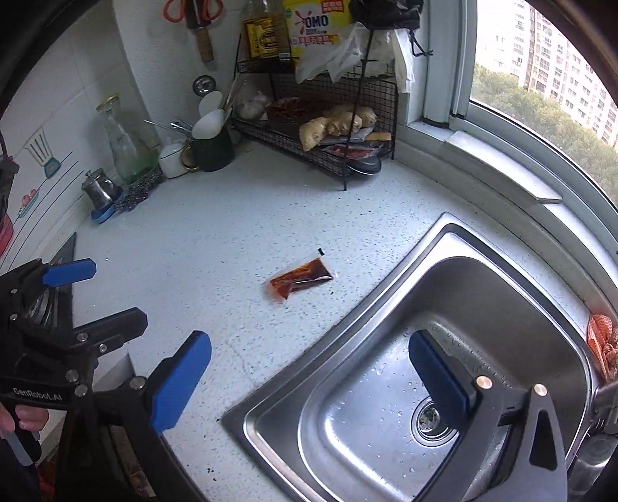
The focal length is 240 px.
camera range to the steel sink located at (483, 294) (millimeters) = 294
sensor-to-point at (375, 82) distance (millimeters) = 305
